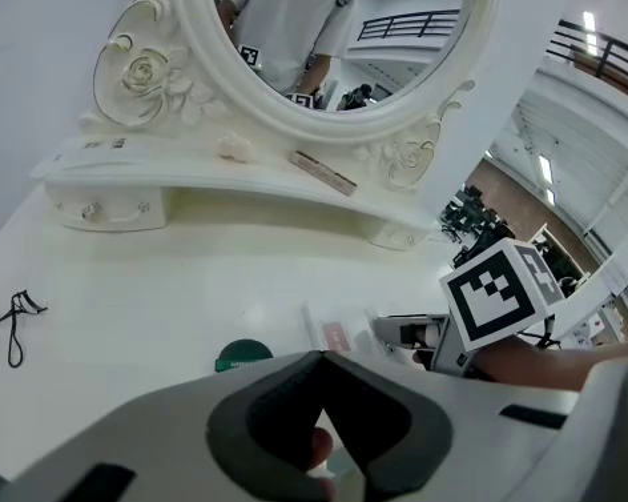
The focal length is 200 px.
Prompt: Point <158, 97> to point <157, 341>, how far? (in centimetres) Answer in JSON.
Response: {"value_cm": 31.2}

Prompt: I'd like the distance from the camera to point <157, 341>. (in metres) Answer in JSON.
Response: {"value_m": 0.154}

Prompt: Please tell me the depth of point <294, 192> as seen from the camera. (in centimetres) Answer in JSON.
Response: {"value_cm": 27.7}

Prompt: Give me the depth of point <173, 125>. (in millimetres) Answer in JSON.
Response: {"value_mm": 241}

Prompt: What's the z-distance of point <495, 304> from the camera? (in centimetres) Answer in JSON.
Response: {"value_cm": 10.9}

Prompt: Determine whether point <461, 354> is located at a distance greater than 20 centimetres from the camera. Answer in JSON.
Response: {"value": false}

